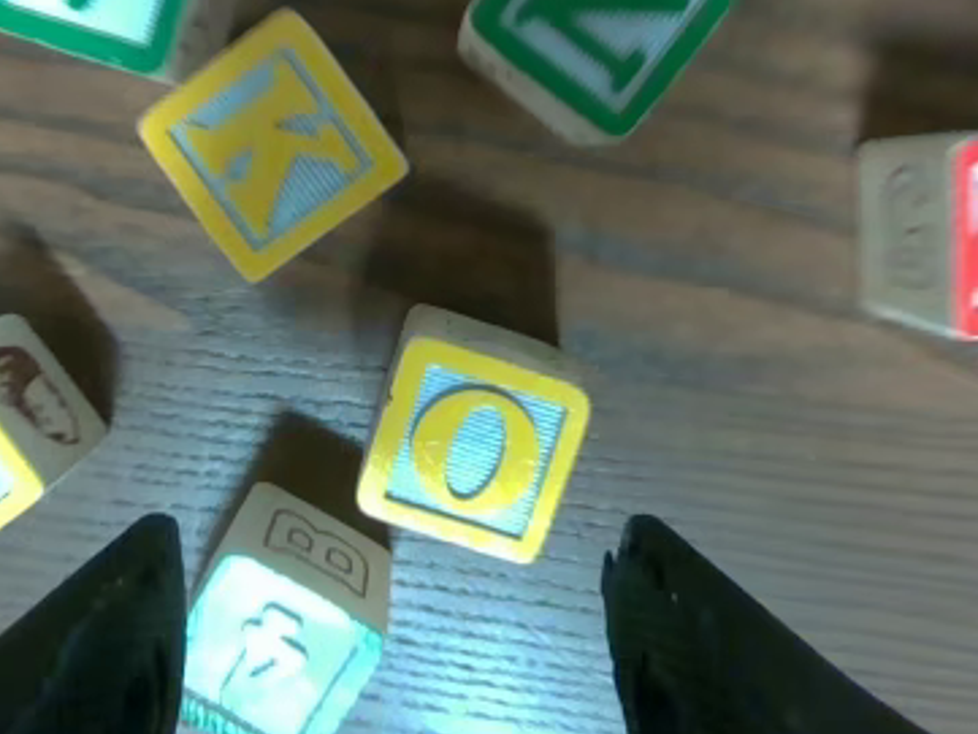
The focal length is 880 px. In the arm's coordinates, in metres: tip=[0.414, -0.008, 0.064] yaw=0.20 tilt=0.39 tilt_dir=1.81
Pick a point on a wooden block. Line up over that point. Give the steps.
Wooden block: at (480, 426)
Spot straight below the gripper: (386, 457)
Error right in the picture ≈ 0.014 m
Error up in the picture ≈ 0.005 m
Picture right, in the arm's axes = (cos(yaw), sin(yaw)) = (cos(0.20), sin(0.20)) = (0.980, 0.199)
Picture up, in the arm's axes = (-sin(yaw), cos(yaw)) = (-0.199, 0.980)
Move = error right × picture right + error up × picture up = 0.014 × (0.980, 0.199) + 0.005 × (-0.199, 0.980) = (0.013, 0.008) m
New position = tip + move = (0.414, -0.008) + (0.013, 0.008) = (0.427, 0.000) m
Length of the move = √(0.013² + 0.008²) = 0.015 m
Already lined up (within 0.02 m)? 0.015 < 0.02, so yes
